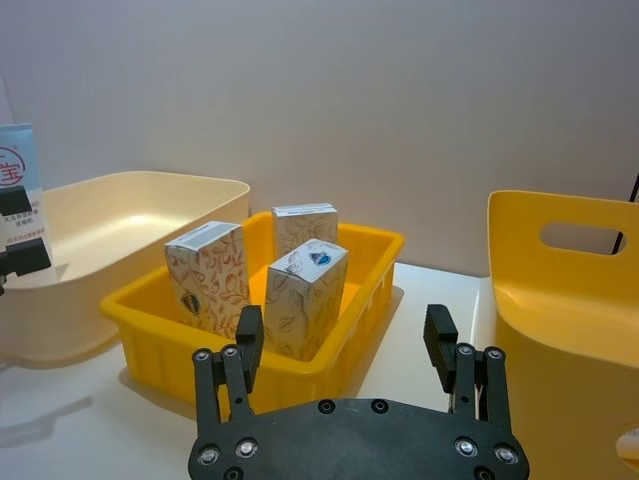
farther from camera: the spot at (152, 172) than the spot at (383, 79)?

yes

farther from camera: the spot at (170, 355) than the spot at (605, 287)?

no

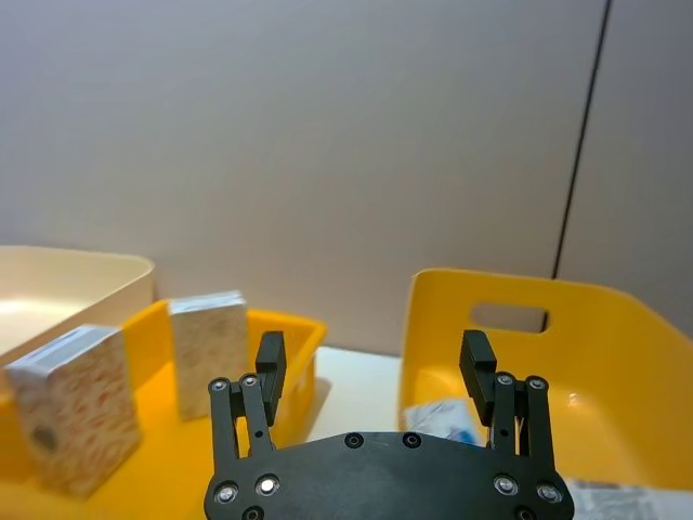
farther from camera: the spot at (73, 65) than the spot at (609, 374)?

yes

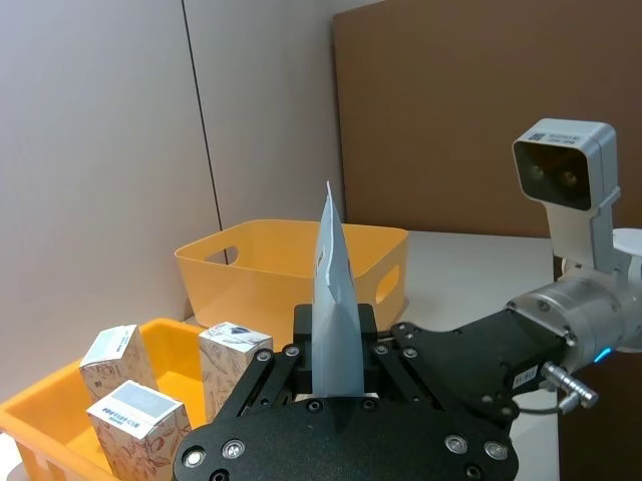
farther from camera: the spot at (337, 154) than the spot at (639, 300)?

yes

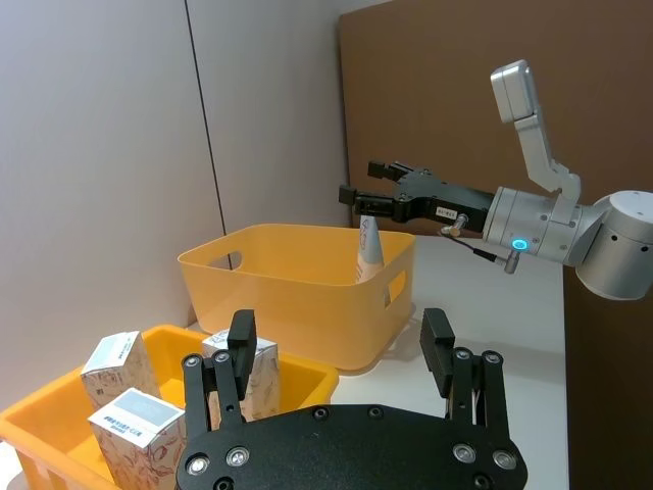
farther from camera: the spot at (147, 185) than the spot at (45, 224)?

yes

